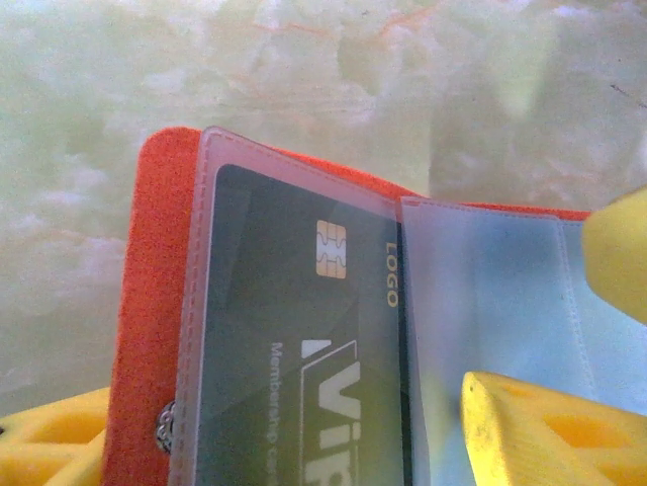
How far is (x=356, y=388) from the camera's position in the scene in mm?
76

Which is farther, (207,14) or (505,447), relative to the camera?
(207,14)

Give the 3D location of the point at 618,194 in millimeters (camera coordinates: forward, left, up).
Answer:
(126, -95, 15)

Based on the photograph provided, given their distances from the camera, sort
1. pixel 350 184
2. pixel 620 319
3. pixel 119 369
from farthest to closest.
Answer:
pixel 620 319
pixel 350 184
pixel 119 369

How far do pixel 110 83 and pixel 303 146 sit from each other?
0.055 m

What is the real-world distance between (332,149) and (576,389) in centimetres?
9.1

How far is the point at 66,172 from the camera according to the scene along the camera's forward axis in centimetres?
10.1

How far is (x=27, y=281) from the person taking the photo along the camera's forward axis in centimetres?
9.5

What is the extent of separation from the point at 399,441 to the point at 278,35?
11.4 centimetres

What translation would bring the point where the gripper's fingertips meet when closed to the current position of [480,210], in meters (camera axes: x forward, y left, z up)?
(0.013, -0.042, 0.039)

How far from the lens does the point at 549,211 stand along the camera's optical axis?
4.62 inches

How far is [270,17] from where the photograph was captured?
0.120 m

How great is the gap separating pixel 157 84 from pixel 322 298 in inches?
3.15

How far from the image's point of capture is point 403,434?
0.278 feet

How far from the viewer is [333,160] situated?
114mm

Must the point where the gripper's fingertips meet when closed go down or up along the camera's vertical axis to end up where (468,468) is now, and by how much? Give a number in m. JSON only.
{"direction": "down", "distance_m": 0.023}

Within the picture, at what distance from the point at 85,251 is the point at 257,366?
6.4 centimetres

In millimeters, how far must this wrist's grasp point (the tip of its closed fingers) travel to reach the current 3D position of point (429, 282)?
32

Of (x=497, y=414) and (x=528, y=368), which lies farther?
(x=528, y=368)

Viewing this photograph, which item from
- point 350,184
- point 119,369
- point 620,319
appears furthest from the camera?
point 620,319

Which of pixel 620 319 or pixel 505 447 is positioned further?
pixel 620 319

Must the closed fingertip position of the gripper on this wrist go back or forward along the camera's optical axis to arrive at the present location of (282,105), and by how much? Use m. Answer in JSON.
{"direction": "forward", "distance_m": 0.019}

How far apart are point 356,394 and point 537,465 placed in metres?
0.031

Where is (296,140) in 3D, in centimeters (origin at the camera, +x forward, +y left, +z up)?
(11.3, 0.8, 2.9)

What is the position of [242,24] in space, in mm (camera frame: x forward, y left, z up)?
(118, 24, 65)

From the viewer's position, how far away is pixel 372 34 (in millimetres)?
125

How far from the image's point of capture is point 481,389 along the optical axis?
0.269 feet
